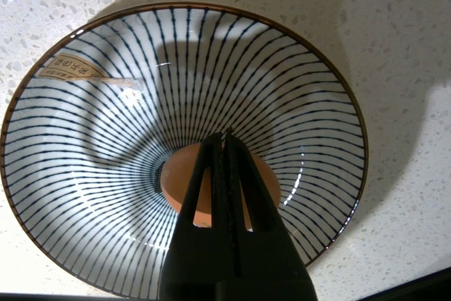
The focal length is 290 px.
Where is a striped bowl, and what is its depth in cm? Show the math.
Location: (89, 132)
Edge pixels: (3, 184), (357, 106)
Apparent size = sqrt((357 - 3)**2 + (184 - 106)**2) = 362 px
Actual size ~ 17.6 cm
Distance from the camera = focal length * actual size / apparent size = 290 * 17.6 / 362 = 14.1 cm
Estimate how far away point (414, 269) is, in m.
0.228
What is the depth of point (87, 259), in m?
0.180
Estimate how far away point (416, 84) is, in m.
0.151
